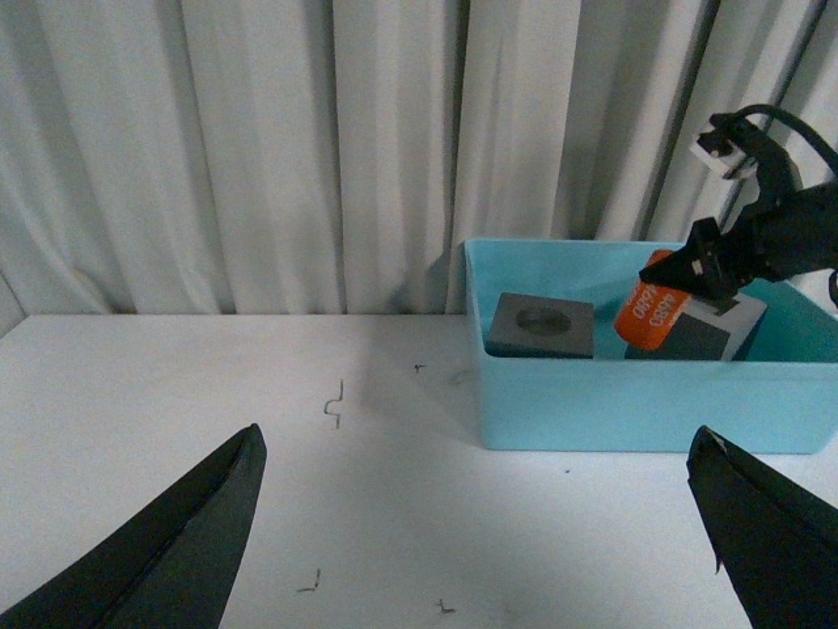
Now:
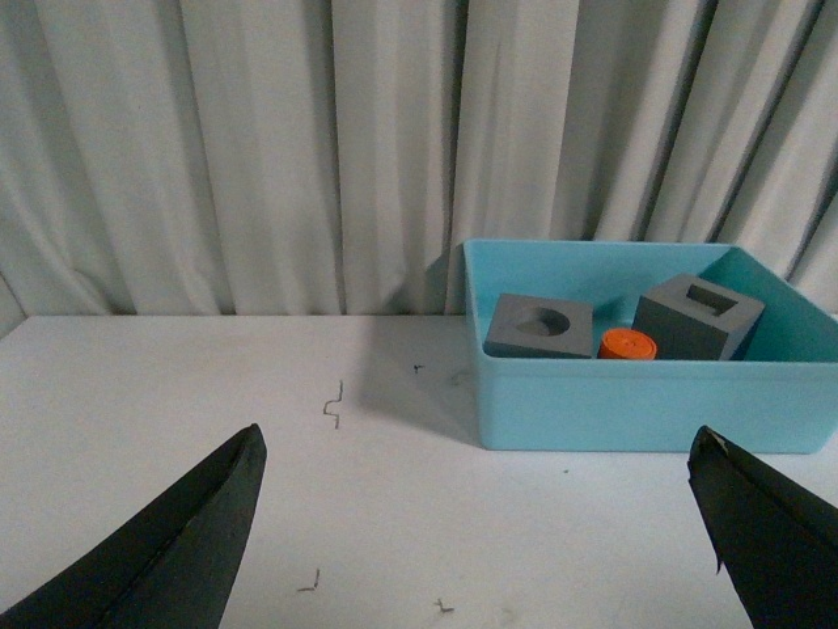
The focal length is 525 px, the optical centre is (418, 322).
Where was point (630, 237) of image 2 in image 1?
[632, 237]
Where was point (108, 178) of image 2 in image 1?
[108, 177]
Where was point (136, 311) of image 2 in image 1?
[137, 309]
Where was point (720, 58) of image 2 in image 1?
[722, 58]
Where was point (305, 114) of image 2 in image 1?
[306, 113]
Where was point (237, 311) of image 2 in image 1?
[237, 310]
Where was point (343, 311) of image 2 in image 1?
[344, 310]
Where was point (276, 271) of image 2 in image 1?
[277, 271]
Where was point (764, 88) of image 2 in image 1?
[766, 88]
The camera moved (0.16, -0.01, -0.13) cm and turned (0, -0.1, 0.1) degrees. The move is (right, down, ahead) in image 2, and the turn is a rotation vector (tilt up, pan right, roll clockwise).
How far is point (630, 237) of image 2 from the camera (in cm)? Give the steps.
Same point in image 1: (632, 237)
Lens distortion: small
Without the rotation = (632, 237) rotated by (0, 0.1, -0.1) degrees = (633, 237)
Disparity in x = 633 − 630 = 3 px, too small to triangulate
Depth by eye ≈ 61.1 cm
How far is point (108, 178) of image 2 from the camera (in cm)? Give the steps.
Same point in image 1: (108, 177)
Lens distortion: small
Without the rotation = (108, 177) rotated by (0, 0.1, -0.1) degrees = (109, 178)
Disparity in x = 109 − 108 = 1 px, too small to triangulate
Depth by eye ≈ 52.5 cm
